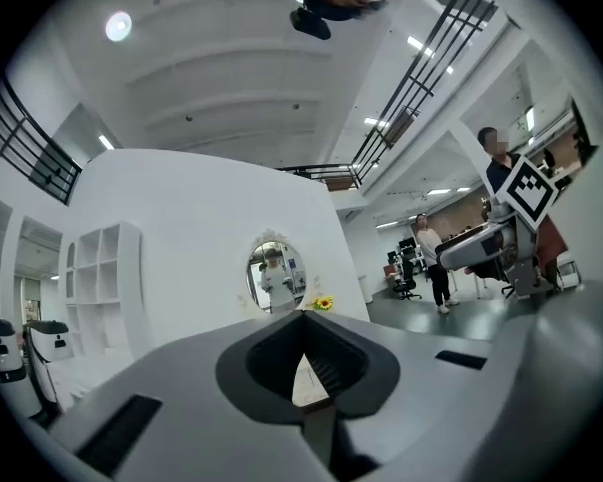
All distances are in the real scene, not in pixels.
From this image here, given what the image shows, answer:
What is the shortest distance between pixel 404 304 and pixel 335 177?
3506mm

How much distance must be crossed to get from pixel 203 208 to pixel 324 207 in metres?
1.121

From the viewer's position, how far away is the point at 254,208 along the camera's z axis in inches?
50.36

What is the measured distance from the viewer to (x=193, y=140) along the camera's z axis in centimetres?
340.8

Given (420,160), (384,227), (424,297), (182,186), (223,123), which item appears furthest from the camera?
(384,227)

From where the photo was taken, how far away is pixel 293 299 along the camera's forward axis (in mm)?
1125

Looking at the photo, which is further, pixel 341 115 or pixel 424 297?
pixel 341 115

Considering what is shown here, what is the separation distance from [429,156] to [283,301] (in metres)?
3.540

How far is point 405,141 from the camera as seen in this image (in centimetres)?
215.8

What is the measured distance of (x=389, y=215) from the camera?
503.6 centimetres

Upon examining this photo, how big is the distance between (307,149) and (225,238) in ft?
17.351

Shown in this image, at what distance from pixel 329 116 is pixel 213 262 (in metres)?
5.119

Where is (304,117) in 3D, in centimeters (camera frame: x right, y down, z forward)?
(6.3, -380.9, 383.4)

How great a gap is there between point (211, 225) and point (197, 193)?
0.384 m

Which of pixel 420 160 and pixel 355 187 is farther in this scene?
pixel 355 187

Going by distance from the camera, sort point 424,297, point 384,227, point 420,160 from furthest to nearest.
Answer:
1. point 384,227
2. point 424,297
3. point 420,160

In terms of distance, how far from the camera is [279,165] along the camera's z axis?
562.6 cm

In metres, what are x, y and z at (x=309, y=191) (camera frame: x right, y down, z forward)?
(0.078, -0.493, 1.446)

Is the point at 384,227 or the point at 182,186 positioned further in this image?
the point at 384,227

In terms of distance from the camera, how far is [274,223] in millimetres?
1268

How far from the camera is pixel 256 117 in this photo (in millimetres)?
3499

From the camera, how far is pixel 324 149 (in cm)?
512.5

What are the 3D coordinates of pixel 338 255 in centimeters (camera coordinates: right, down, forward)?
(32.2, 12.8, 128.6)
